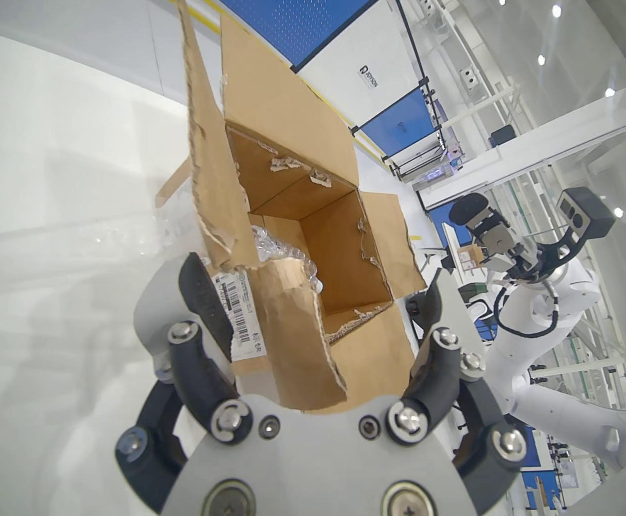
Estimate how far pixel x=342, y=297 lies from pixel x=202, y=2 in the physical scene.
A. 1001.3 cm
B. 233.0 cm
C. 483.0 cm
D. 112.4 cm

B.

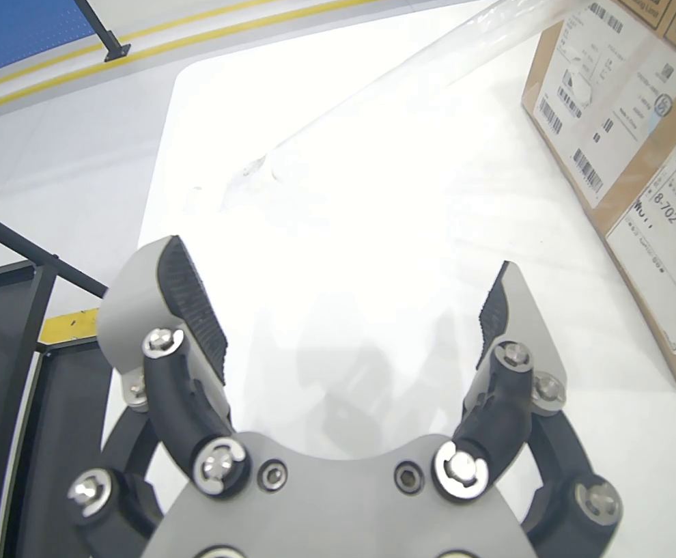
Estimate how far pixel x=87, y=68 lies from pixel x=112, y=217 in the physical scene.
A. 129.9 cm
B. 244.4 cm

A.

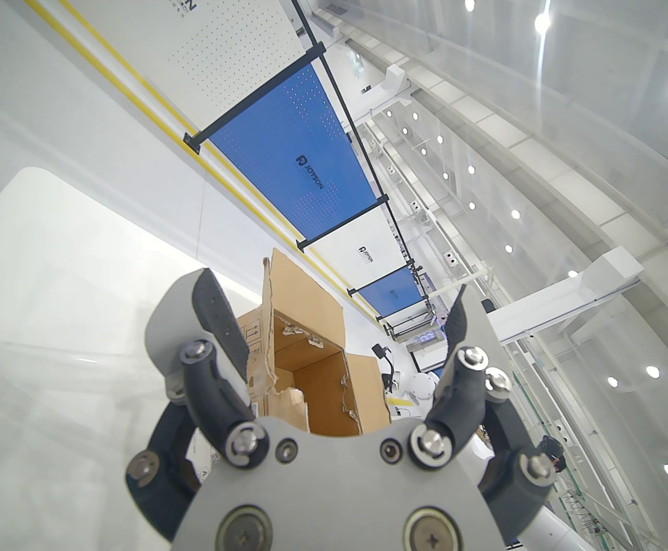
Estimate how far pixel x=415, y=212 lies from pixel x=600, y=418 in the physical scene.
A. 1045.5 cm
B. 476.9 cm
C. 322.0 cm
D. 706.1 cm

D.

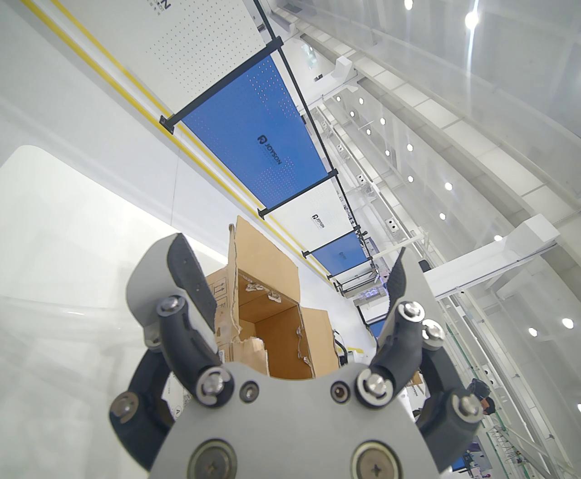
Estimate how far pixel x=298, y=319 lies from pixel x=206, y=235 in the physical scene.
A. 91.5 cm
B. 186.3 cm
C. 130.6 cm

C.

